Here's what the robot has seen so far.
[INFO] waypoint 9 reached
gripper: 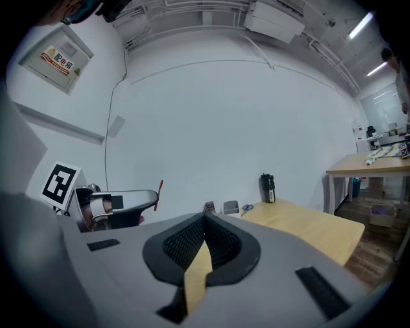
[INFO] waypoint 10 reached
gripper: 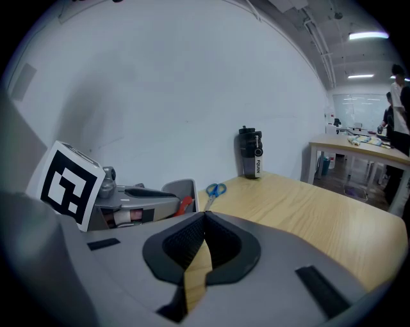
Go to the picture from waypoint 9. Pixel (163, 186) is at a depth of 63 centimeters.
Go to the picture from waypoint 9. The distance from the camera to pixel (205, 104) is 68 centimeters.
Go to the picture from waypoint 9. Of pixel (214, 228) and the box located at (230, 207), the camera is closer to pixel (214, 228).
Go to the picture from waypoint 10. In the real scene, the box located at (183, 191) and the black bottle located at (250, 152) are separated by 25 centimeters, point to point.
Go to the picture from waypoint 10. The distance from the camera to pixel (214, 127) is 33 centimeters.
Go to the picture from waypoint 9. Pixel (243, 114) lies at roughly 67 centimeters from the camera.
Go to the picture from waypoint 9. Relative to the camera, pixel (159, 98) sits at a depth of 70 centimeters.
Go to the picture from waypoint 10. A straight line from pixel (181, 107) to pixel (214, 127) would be 13 centimeters long.
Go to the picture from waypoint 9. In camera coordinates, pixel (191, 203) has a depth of 62 centimeters.
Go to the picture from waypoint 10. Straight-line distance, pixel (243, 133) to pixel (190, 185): 25 centimeters.
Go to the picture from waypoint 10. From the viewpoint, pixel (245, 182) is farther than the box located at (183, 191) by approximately 10 centimeters.
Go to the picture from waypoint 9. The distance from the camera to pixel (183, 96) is 69 centimeters.
